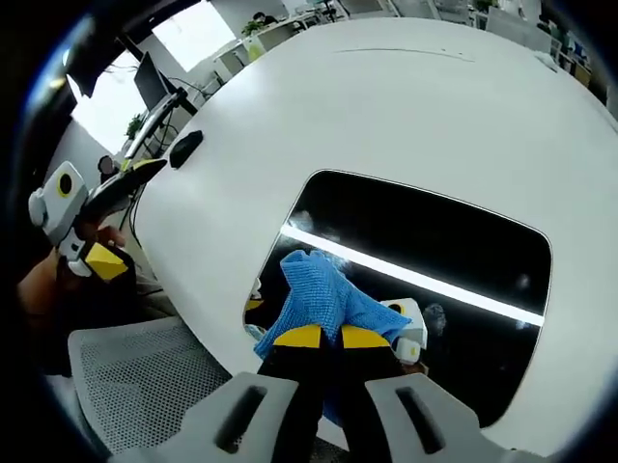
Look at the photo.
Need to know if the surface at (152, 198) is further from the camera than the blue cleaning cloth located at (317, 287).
Yep

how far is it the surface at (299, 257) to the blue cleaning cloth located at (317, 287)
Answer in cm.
2.6cm

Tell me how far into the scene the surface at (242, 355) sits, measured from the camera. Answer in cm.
14.7cm

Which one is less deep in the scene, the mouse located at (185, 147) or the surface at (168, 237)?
The surface at (168, 237)

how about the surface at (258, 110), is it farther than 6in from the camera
Yep

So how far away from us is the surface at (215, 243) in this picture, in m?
0.207m

